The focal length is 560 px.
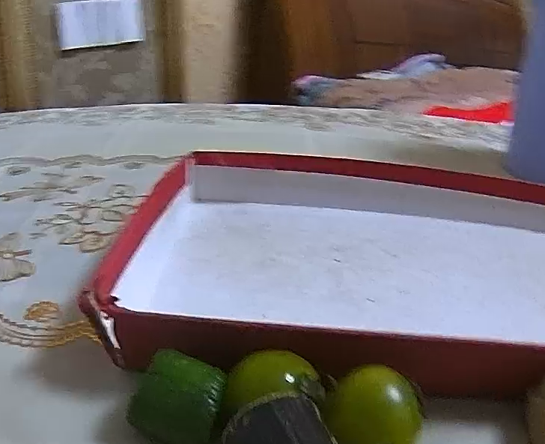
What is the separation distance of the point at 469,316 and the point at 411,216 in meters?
0.120

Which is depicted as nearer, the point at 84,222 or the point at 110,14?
the point at 84,222

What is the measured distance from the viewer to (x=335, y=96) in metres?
1.204

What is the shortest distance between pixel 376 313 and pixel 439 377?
6.5 centimetres

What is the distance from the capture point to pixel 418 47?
170.6cm

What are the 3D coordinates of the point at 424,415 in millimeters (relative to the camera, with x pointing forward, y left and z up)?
(205, -62, -73)

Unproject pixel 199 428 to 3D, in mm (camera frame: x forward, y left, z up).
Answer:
(173, 23, -67)

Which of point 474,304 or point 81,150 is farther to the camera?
point 81,150

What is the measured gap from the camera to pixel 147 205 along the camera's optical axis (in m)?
0.299

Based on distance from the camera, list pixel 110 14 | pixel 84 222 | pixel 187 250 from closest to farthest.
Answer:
pixel 187 250 → pixel 84 222 → pixel 110 14

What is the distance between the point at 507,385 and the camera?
210 millimetres

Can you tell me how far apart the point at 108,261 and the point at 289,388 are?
4.05 inches

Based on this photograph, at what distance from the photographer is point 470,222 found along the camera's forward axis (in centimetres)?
38.1

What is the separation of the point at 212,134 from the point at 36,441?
0.420 meters

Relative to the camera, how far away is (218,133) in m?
0.562

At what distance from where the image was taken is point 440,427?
7.89 inches

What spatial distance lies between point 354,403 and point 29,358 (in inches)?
5.47

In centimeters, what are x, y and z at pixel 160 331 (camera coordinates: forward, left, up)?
(20.3, 4.2, -4.1)

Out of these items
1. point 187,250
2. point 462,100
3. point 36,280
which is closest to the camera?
point 36,280

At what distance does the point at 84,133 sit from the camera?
566 millimetres

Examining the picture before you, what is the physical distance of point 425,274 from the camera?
30.9cm

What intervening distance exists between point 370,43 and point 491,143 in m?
0.976

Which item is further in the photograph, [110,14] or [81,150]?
[110,14]
